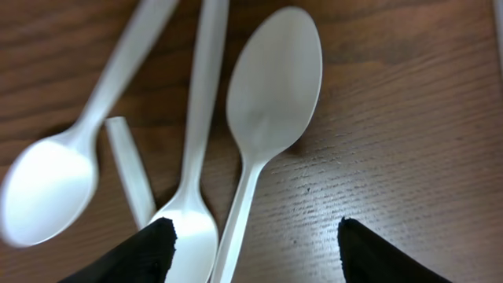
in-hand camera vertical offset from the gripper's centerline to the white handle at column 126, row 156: Up 9 millimetres
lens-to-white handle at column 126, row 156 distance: 128 millimetres
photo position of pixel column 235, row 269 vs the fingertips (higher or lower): Lower
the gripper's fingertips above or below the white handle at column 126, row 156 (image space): Below
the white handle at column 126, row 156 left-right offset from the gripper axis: Left 62 millimetres
